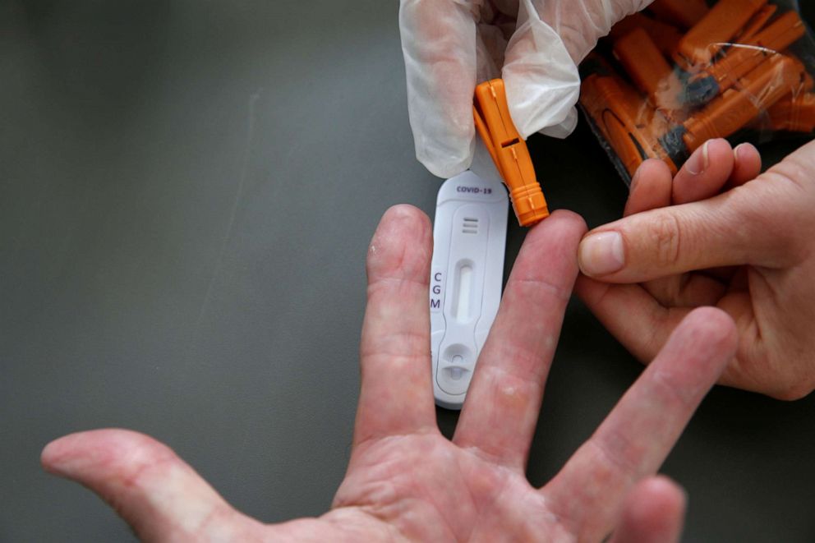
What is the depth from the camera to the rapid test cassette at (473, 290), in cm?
39.6
